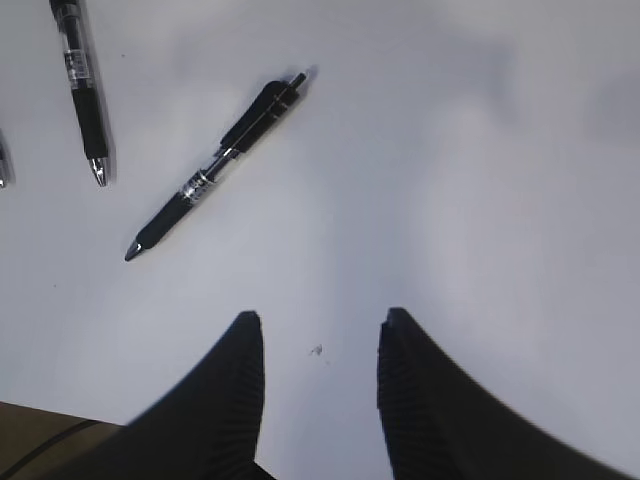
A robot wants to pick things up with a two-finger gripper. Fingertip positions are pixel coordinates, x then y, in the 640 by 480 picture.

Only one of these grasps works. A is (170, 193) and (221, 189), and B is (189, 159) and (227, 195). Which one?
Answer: B

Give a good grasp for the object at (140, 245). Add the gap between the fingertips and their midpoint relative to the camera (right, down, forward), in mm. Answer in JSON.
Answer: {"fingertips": [[190, 152], [232, 196]], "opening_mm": 33, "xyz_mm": [-60, -25, 268]}

